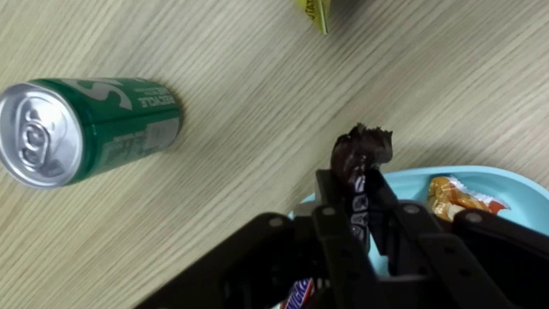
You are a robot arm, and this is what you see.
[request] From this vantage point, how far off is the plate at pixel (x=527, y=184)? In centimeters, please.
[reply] 20.7 cm
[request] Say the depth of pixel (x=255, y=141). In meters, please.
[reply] 0.271 m
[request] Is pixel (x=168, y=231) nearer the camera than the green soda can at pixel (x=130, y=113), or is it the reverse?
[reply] The green soda can at pixel (x=130, y=113)
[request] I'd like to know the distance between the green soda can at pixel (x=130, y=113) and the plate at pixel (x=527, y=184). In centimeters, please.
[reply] 22.9 cm
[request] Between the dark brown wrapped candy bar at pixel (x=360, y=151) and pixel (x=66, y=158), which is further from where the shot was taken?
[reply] Pixel (x=66, y=158)
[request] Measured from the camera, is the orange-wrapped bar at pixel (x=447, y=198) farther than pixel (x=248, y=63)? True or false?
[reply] False
